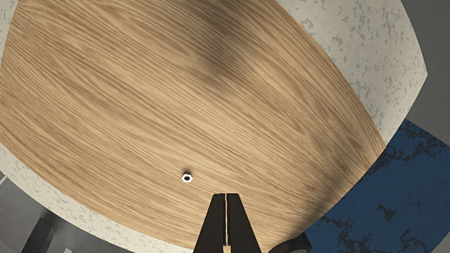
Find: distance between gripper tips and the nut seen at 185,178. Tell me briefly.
8 centimetres from the fingertips.

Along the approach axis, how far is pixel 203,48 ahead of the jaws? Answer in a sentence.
That'd be 8 centimetres.

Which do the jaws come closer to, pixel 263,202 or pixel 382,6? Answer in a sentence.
Go with pixel 263,202.

